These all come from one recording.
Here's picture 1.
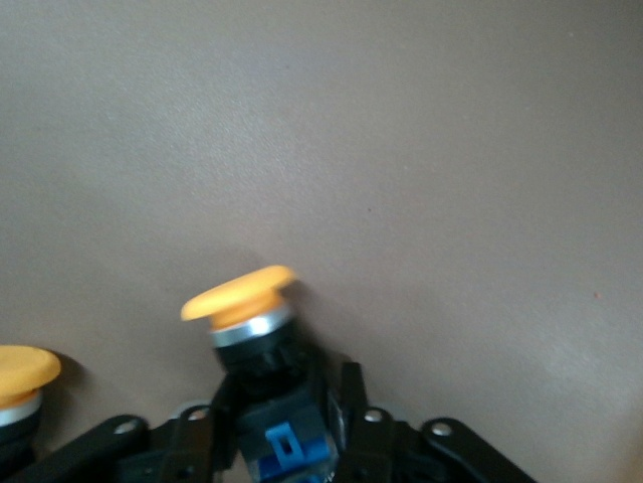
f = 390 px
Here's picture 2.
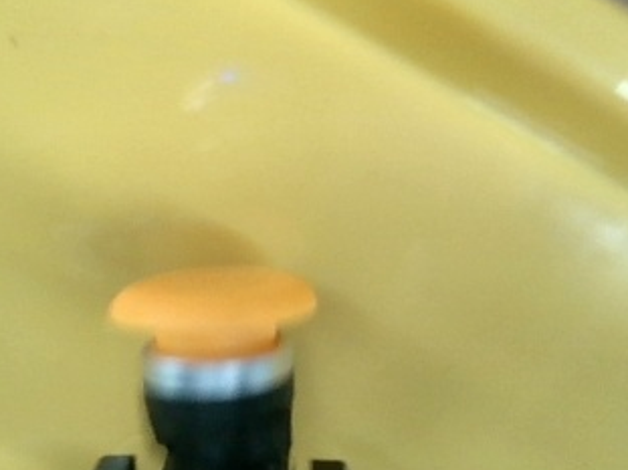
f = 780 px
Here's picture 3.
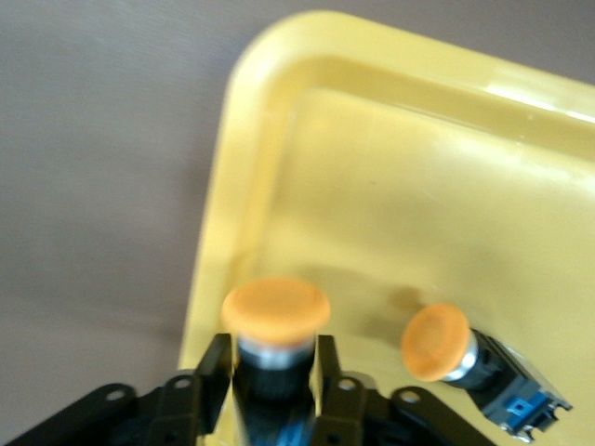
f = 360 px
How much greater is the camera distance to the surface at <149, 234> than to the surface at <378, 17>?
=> Approx. 2.8 cm.
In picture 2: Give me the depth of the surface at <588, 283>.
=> Approx. 18.5 cm.
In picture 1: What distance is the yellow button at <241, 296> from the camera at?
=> Approx. 12.5 cm.
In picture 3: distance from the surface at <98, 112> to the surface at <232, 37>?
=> Approx. 7.3 cm.
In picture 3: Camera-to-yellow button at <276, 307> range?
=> Approx. 13.8 cm.
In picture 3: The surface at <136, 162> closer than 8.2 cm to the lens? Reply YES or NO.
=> NO.
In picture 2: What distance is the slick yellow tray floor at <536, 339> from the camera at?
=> Approx. 18.7 cm.
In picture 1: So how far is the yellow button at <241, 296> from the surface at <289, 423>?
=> Approx. 4.3 cm.
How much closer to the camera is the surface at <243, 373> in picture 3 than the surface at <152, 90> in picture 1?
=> 2.8 cm.
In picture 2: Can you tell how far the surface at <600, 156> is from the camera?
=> Approx. 17.5 cm.
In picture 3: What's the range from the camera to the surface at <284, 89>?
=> Approx. 15.4 cm.
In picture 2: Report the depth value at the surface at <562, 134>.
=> Approx. 17.3 cm.
